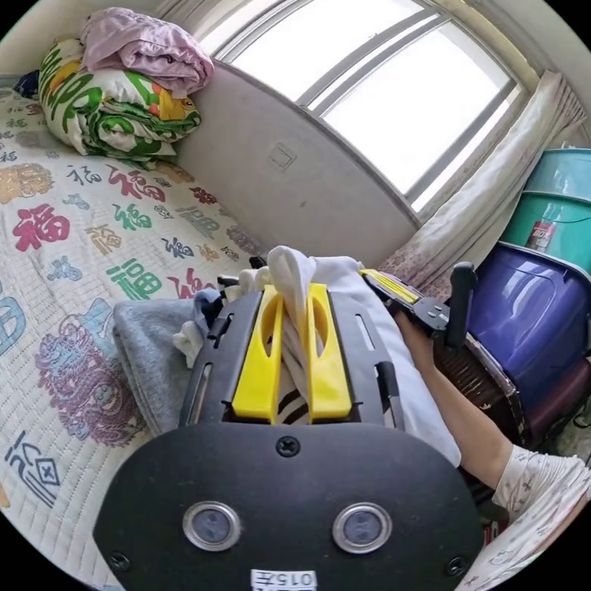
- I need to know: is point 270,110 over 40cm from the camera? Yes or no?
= yes
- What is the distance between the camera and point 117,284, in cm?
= 29.7
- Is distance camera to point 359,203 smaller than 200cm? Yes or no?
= yes
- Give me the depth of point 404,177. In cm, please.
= 96.7
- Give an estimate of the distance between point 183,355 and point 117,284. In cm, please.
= 21.3
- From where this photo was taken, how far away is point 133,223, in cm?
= 42.2
